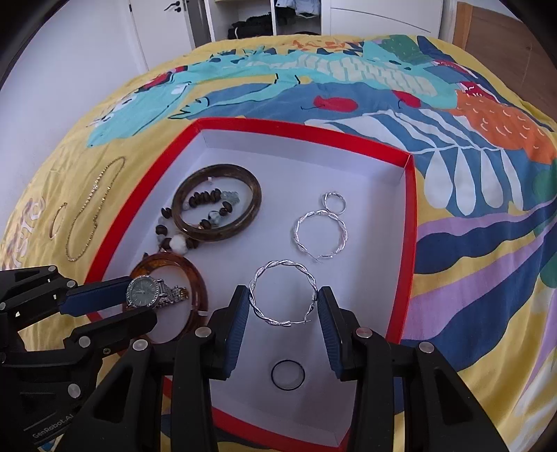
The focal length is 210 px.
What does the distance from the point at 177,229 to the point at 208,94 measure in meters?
0.289

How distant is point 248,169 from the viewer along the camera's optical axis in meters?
0.184

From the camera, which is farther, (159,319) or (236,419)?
(159,319)

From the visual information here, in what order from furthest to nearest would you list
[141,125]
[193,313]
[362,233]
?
[141,125], [362,233], [193,313]

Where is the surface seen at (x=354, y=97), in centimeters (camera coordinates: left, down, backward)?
(-10.4, -20.5, -25.5)

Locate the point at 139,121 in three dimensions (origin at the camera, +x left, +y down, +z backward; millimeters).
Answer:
(271, -218, -294)

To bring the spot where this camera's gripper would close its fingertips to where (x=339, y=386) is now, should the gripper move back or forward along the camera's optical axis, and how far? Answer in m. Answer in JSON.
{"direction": "back", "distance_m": 0.026}

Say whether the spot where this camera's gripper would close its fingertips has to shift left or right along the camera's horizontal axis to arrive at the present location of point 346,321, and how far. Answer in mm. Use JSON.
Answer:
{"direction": "right", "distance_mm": 27}

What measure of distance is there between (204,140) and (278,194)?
0.354 ft

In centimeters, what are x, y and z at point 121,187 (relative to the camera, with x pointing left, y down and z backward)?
(19.6, -6.1, -20.1)

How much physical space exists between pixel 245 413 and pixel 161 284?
3.88 inches

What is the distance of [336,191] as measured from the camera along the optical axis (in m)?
0.167

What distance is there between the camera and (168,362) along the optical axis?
0.061 meters

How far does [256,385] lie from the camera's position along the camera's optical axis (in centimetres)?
10.8

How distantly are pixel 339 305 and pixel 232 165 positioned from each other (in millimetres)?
140

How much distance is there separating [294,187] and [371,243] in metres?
0.074

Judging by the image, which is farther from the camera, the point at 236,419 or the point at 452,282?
the point at 452,282

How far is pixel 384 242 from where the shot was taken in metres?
0.141

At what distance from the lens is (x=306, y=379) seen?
0.354ft

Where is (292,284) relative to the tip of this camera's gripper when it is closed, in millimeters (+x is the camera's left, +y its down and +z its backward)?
(-5, -6, -8)

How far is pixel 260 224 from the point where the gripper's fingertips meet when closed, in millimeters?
57

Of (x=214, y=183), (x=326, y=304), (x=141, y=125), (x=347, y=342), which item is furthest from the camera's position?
(x=141, y=125)

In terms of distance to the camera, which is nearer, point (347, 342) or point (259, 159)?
point (347, 342)

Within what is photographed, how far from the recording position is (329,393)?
0.102 meters

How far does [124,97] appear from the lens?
0.455 m

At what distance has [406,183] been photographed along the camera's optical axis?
0.140 m

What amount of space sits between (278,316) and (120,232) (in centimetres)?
13.9
